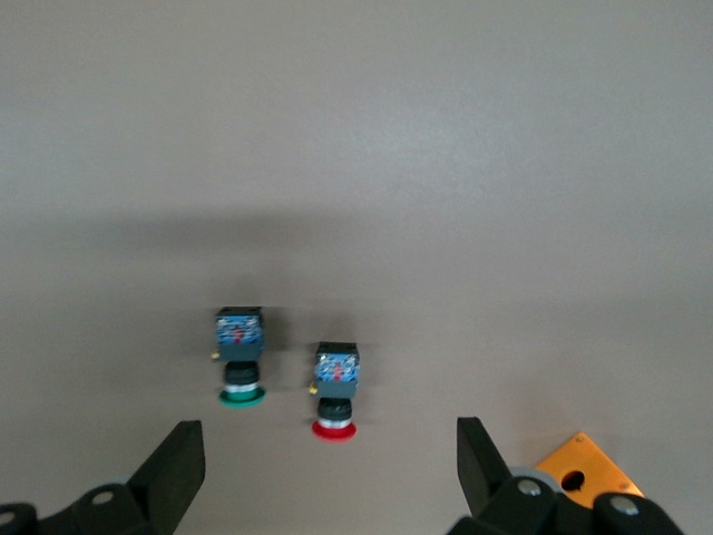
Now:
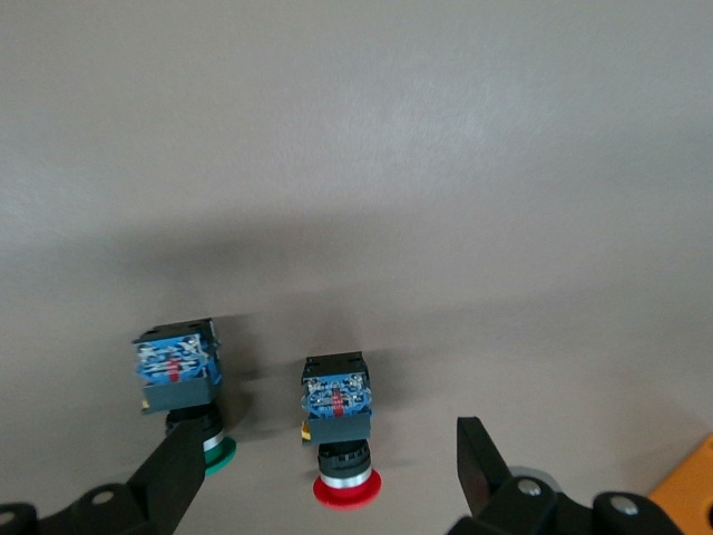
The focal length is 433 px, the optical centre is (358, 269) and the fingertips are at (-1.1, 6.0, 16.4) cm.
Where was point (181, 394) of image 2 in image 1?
[239, 352]
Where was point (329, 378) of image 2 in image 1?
[334, 355]
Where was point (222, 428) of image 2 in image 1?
[258, 379]
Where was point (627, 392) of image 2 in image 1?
[527, 396]
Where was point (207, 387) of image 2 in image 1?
[256, 350]
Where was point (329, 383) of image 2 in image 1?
[333, 359]
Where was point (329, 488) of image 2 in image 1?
[322, 427]
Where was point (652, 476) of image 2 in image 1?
[536, 456]
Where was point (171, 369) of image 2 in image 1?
[236, 335]
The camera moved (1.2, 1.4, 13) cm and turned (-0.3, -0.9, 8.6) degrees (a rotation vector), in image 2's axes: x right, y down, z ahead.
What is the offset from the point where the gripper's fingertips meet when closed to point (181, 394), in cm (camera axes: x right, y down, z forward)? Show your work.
Match in image 1: (239, 352)
Lens distortion: small
With the camera's turn undone = (239, 352) rotated by (0.3, 0.9, -8.6) degrees = (260, 366)
Disparity in x = 260 - 181 = 79 px
Pixels from centre = 260 - 358 = -98 px
Depth = (focal length * move right - pixels from centre * move ahead) / disparity = (433 * 1.2 - (-98) * 13) / 79 = (519.6 - (-1274)) / 79 = 1793.6 / 79 = 22.7 cm
Right of the camera = (x - centre x) * depth / focal length = (181 - 358) * 22.7 / 433 = -9.3 cm
Down from the camera = (y - centre y) * depth / focal length = (394 - 269) * 22.7 / 433 = 6.6 cm
From the fingertips = (right, down, depth) - fingertips = (-9.3, 6.6, 22.7) - (-1.1, 6.0, 16.4) = (-8.2, 0.6, 6.3) cm
Between the fingers? no
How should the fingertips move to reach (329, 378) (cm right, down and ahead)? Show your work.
Match in image 1: (334, 355)
Lens distortion: small
With the camera's turn undone = (334, 355) rotated by (0.3, 0.9, -8.6) degrees = (354, 355)
Disparity in x = 354 - 329 = 25 px
Pixels from centre = 354 - 358 = -4 px
Depth = (focal length * move right - pixels from centre * move ahead) / disparity = (433 * 1.2 - (-4) * 13) / 25 = (519.6 - (-52)) / 25 = 571.6 / 25 = 22.9 cm
Right of the camera = (x - centre x) * depth / focal length = (329 - 358) * 22.9 / 433 = -1.5 cm
Down from the camera = (y - centre y) * depth / focal length = (378 - 269) * 22.9 / 433 = 5.8 cm
From the fingertips = (right, down, depth) - fingertips = (-1.5, 5.8, 22.9) - (-1.1, 6.0, 16.4) = (-0.4, -0.2, 6.5) cm
Between the fingers? no
